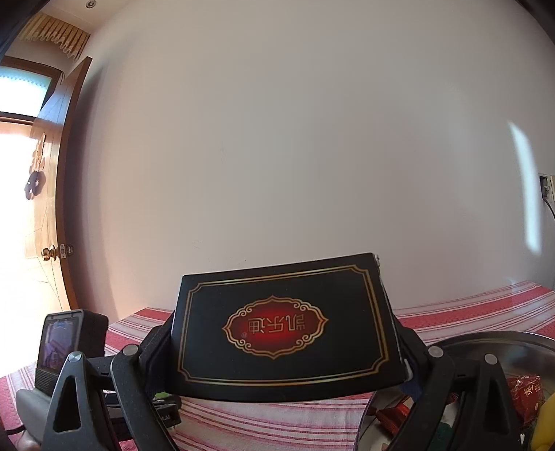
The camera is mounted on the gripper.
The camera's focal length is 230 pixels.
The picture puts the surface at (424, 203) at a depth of 403 millimeters.
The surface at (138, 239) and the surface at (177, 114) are 378 millimeters apart.
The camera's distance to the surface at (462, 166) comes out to 371 millimeters.
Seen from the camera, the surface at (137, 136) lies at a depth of 567 millimeters.
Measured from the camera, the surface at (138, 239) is 584 millimeters away.
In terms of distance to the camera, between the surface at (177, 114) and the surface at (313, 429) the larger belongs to the surface at (177, 114).
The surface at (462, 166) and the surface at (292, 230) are 432 millimeters apart.
